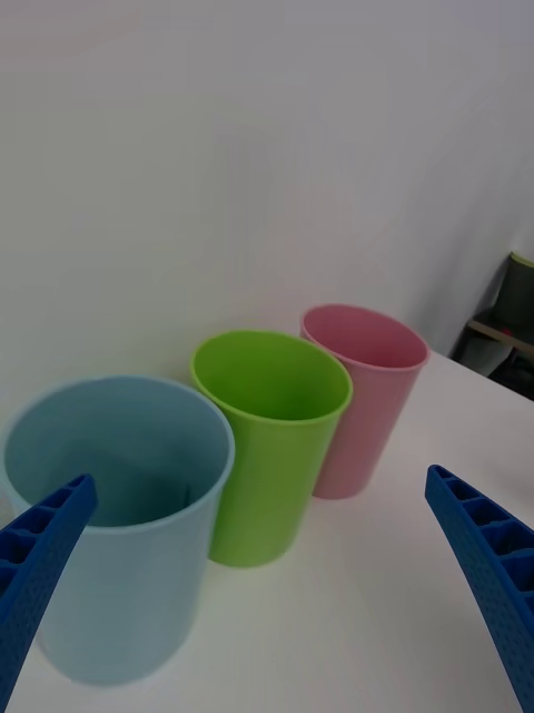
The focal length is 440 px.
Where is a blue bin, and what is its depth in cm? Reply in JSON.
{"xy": [111, 579], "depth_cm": 28.7}
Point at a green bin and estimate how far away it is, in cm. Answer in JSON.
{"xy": [268, 479], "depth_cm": 40.5}
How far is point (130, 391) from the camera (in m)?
0.412
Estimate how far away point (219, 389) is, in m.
0.526
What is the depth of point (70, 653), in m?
0.345
